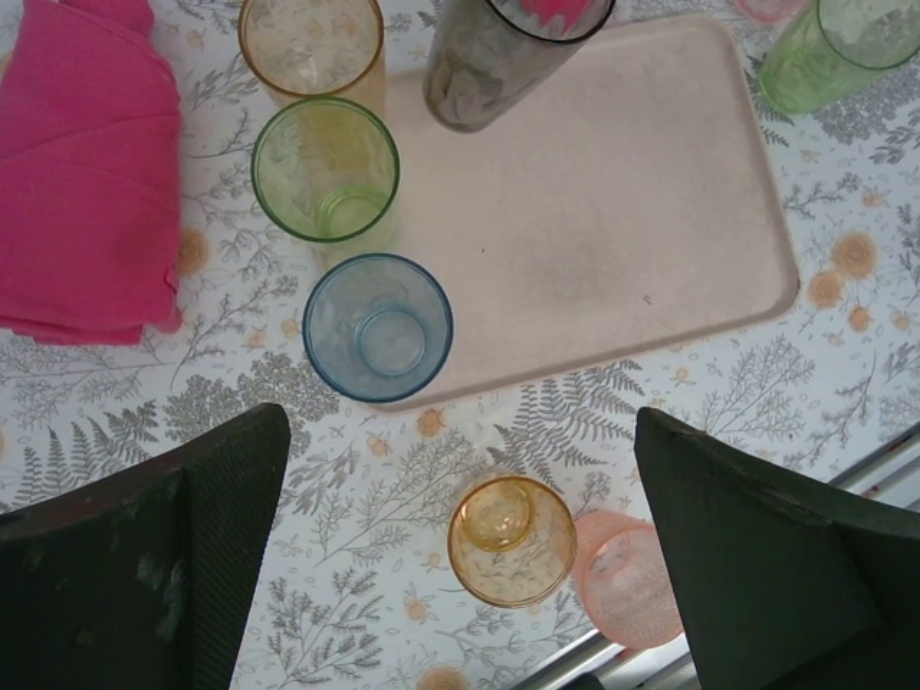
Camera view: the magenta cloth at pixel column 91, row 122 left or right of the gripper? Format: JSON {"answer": "left"}
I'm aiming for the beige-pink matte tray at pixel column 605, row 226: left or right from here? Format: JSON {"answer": "right"}
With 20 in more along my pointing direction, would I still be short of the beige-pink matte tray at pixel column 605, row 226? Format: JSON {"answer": false}
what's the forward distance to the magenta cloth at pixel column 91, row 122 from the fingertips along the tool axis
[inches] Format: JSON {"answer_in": 10.9}
